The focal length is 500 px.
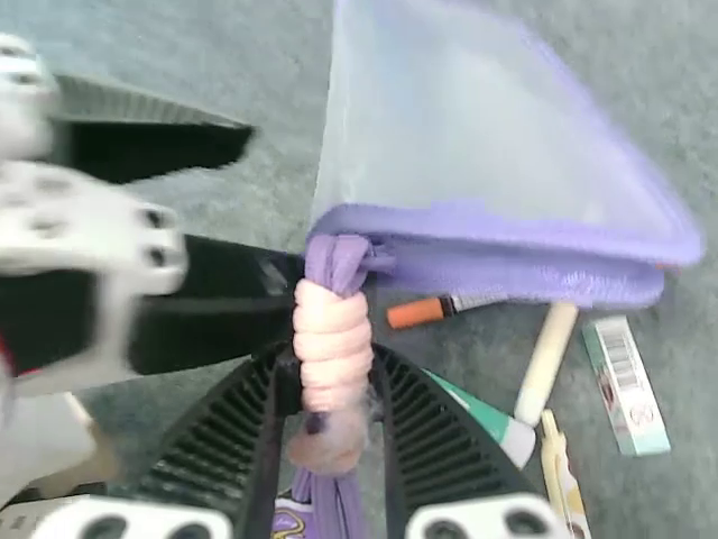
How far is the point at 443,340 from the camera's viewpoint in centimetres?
24.7

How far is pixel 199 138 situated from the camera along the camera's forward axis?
0.152m

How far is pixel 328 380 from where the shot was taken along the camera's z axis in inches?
4.47

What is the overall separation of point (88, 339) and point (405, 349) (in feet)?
0.536

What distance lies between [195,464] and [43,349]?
3.9 centimetres

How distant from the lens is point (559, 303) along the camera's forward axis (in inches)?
9.85

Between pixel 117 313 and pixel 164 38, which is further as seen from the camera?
pixel 164 38

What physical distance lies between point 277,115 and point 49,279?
0.737ft

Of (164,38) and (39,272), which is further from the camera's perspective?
(164,38)

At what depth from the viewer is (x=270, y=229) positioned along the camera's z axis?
0.874ft

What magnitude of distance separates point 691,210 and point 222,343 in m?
0.269

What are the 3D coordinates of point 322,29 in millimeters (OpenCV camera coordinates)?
(-30, -150, 317)

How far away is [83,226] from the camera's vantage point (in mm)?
91

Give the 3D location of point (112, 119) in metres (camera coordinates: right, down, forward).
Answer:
(-0.067, -0.039, 0.133)

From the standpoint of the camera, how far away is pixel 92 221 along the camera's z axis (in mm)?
93

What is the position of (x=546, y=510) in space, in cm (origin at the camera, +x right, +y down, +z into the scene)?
(2.6, 3.6, 7.5)

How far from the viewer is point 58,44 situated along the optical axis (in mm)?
308

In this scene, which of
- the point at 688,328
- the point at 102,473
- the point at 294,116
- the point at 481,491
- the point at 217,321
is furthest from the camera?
the point at 294,116

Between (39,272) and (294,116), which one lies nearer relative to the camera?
(39,272)

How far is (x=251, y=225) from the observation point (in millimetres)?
267

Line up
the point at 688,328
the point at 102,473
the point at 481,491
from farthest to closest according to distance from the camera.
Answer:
the point at 688,328 > the point at 102,473 > the point at 481,491

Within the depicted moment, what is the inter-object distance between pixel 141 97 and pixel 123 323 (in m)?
0.071

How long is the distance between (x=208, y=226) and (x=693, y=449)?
0.849 ft
